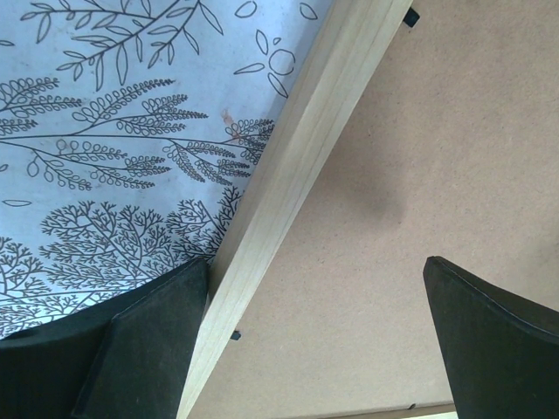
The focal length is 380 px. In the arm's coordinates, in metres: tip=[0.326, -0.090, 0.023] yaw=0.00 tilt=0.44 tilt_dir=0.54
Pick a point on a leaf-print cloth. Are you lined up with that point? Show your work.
Leaf-print cloth: pixel (120, 95)
Where the gripper would land: (307, 240)
Error right in the image ≈ -0.053 m
Error up in the image ≈ 0.069 m
Image right, in the arm's axes = (cos(yaw), sin(yaw)) = (cos(0.00), sin(0.00)) = (1.000, 0.000)
Image up, in the arm's axes = (-sin(yaw), cos(yaw)) = (0.000, 1.000)
Move = error right * image right + error up * image up = -0.053 * (1.000, 0.000) + 0.069 * (0.000, 1.000) = (-0.053, 0.069) m
Target = tip + move = (0.326, -0.090) + (-0.053, 0.069) = (0.273, -0.021) m
Distance to move = sqrt((-0.053)^2 + 0.069^2) = 0.087 m
Lined up (within 0.02 m)? 0.087 >= 0.02, so no
